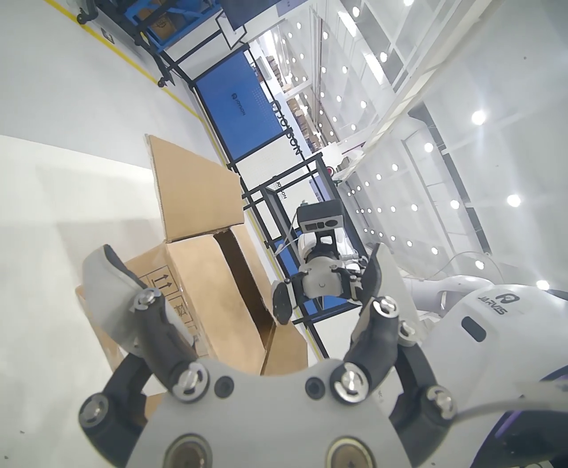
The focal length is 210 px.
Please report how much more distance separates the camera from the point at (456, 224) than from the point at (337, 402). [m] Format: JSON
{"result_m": 4.20}
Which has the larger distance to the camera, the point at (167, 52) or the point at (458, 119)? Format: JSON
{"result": "point at (458, 119)"}
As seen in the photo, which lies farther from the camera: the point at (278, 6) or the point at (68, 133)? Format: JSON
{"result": "point at (278, 6)"}
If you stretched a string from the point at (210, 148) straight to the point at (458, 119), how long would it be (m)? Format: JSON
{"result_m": 4.09}
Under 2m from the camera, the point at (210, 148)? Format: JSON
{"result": false}
